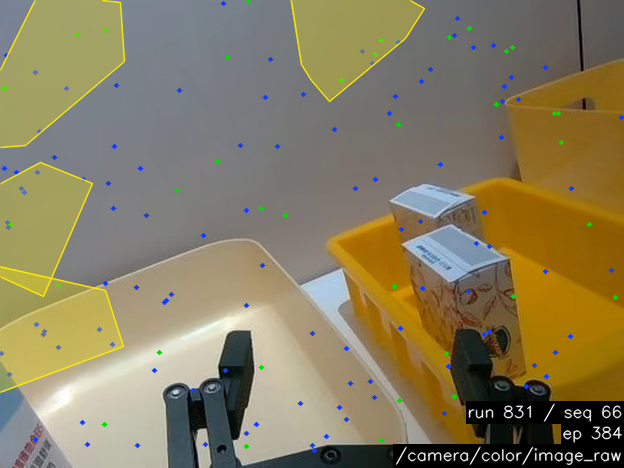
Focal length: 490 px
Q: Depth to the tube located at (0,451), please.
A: ~20.6 cm
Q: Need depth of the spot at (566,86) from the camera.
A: ~53.7 cm
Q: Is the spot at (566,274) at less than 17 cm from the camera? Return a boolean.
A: False
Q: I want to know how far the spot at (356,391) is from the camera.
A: ~28.0 cm
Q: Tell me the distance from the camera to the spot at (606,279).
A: ~33.4 cm
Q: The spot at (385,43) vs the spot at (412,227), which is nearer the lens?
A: The spot at (412,227)
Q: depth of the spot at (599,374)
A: ~20.2 cm
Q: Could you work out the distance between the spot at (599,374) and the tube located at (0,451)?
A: ~26.0 cm
